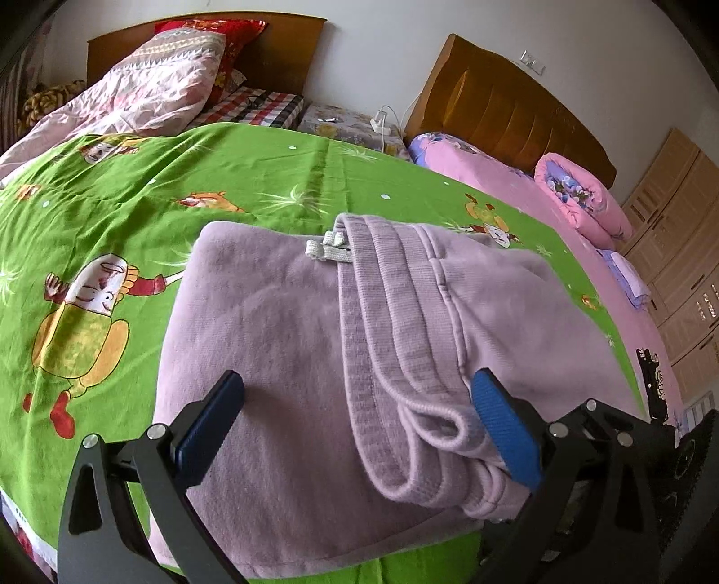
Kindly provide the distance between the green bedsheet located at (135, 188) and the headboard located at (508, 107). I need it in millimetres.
Roughly 1659 mm in a straight line.

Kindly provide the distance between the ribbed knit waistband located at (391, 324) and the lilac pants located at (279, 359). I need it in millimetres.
Roughly 62 mm in a straight line.

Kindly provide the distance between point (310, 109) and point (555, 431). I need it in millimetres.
Roughly 1429 mm in a straight line.

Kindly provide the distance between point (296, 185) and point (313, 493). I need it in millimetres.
Roughly 285 mm in a straight line.

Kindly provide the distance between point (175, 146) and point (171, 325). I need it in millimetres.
Roughly 287 mm in a straight line.

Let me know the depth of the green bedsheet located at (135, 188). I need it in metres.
The green bedsheet located at (135, 188) sits about 0.205 m away.

